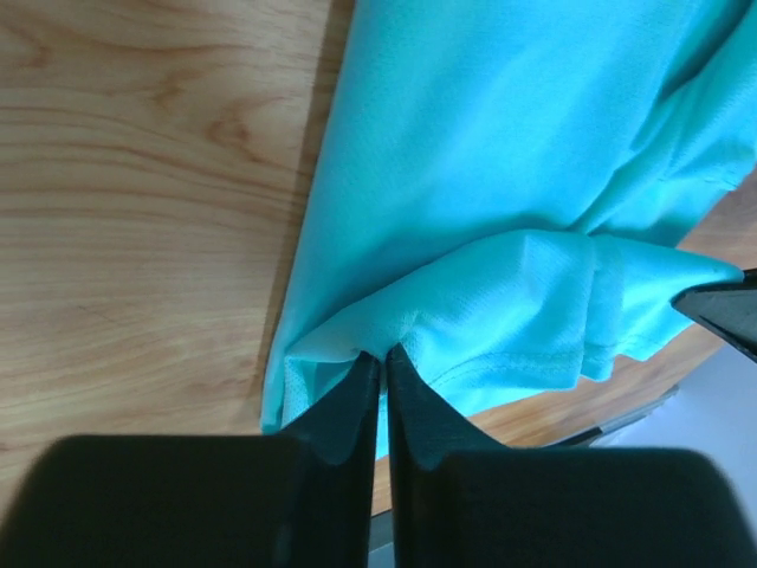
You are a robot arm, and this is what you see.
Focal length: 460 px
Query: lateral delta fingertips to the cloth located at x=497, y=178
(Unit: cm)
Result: right 3.7 centimeters
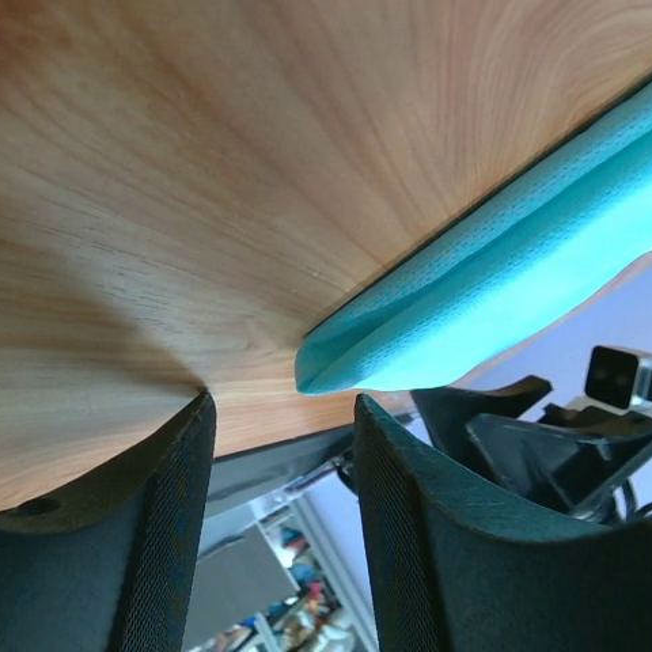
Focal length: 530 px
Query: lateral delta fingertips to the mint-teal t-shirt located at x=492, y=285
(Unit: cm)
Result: right 5.3 centimeters
